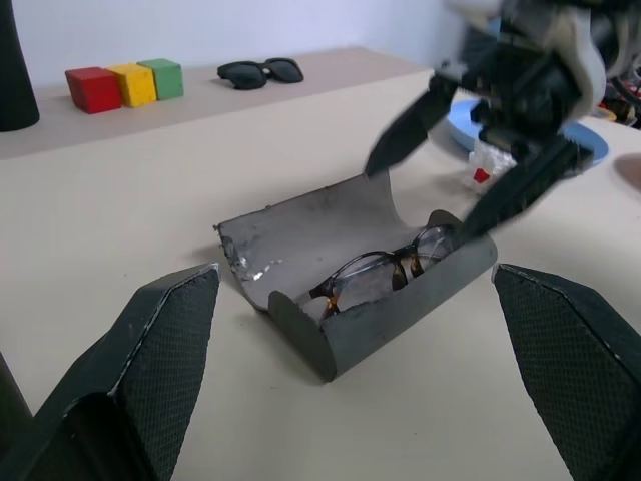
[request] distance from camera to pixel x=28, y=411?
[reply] roughly 17 centimeters
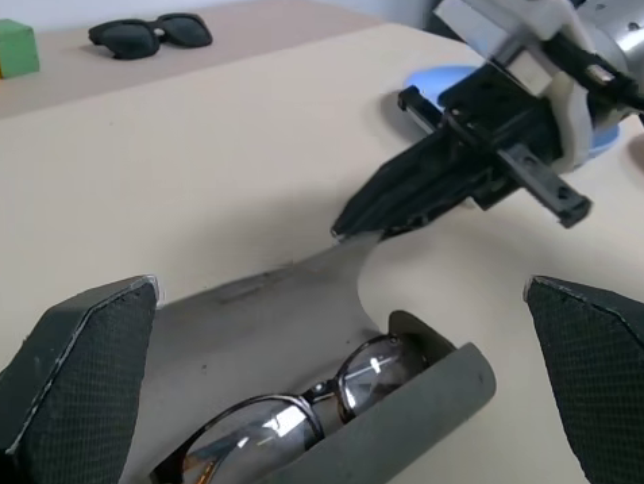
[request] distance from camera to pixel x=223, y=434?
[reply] roughly 19 centimeters
